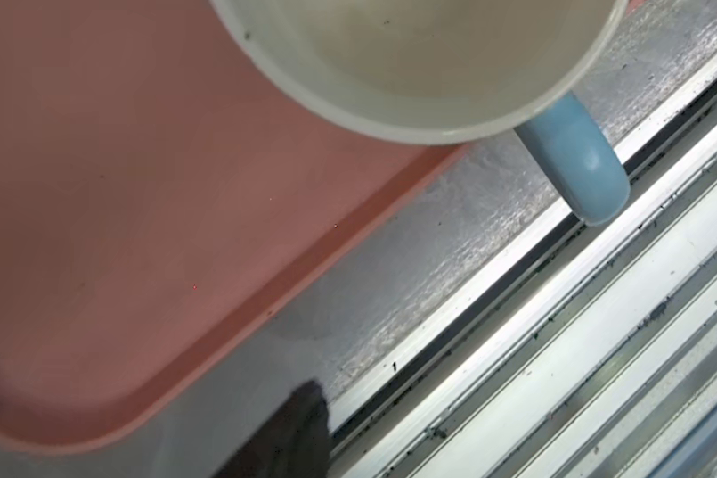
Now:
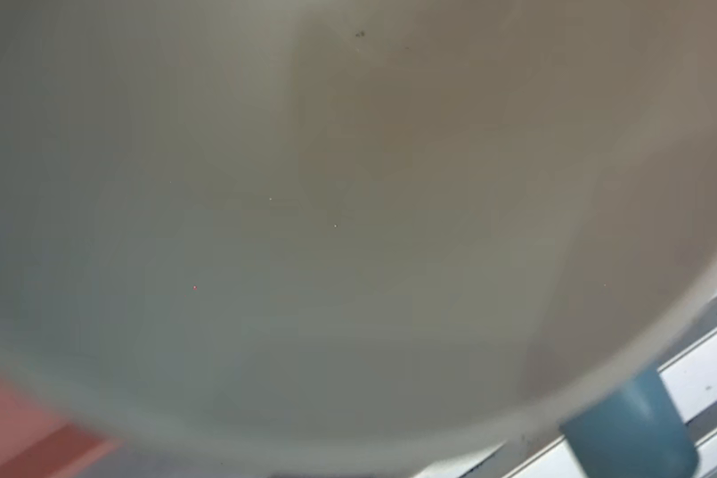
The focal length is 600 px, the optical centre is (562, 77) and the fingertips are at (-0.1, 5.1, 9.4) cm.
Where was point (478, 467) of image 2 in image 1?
[505, 363]
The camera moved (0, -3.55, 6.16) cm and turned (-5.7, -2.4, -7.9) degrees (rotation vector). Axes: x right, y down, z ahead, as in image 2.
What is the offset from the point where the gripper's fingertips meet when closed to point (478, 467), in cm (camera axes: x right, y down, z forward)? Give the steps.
In image 1: (505, 363)
Lens distortion: small
Without the rotation = (505, 363) rotated by (5.7, 2.4, 7.9) degrees = (499, 284)
Parallax in y = 284 − 467 = -183 px
Pixels from centre = 284 − 77 = 207 px
Depth = (focal length × move down − pixels from centre × move ahead) ÷ parallax = (600 × (-3.55) − 207 × 6.16) ÷ (-183) = (-2130 − 1275.12) ÷ (-183) = -3405.12 ÷ (-183) = 18.6 cm
Right of the camera ≈ -2.6 cm
Down from the camera ≈ 11.3 cm
Offset = (right, down, depth) − fingertips = (-2.6, 11.3, 18.6) − (-0.1, 5.1, 9.4) = (-2.5, 6.2, 9.2) cm
If I closed now, would that point be between the fingertips? no
